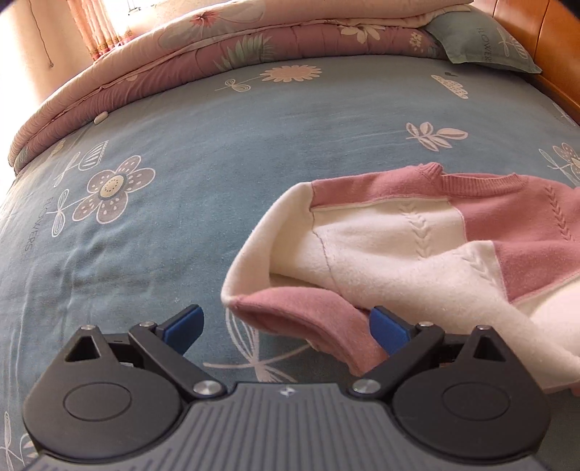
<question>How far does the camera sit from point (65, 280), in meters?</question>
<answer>0.28 meters.</answer>
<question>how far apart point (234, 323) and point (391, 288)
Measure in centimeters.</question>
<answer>14 centimeters.</answer>
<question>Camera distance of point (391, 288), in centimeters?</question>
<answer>17 centimeters.</answer>
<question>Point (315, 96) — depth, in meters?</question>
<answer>0.47 meters.</answer>
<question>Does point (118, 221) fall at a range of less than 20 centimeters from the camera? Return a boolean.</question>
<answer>False</answer>
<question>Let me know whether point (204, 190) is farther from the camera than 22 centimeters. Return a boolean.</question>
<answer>True</answer>
